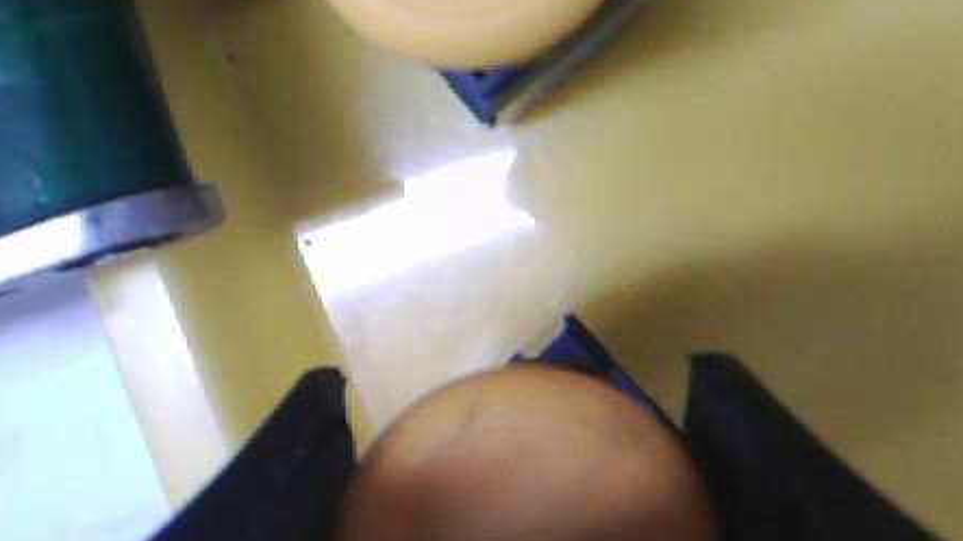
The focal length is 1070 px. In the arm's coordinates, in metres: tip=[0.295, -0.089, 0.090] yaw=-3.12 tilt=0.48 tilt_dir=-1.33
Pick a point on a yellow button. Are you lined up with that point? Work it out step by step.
Yellow button: at (531, 539)
Where the gripper would land: (538, 449)
Error right in the image: about 0.001 m
Error up in the image: about -0.004 m
Image right, in the arm's axes = (cos(yaw), sin(yaw)) = (cos(-3.12), sin(-3.12)) = (-1.000, -0.022)
Image up, in the arm's axes = (-sin(yaw), cos(yaw)) = (0.022, -1.000)
Move = error right * image right + error up * image up = 0.001 * (-1.000, -0.022) + (-0.004) * (0.022, -1.000) = (-0.001, 0.004) m
Target = tip + move = (0.295, -0.089) + (-0.001, 0.004) = (0.294, -0.085) m
Distance to move = sqrt((-0.001)^2 + 0.004^2) = 0.004 m
Lined up (within 0.02 m)? 0.004 < 0.02, so yes
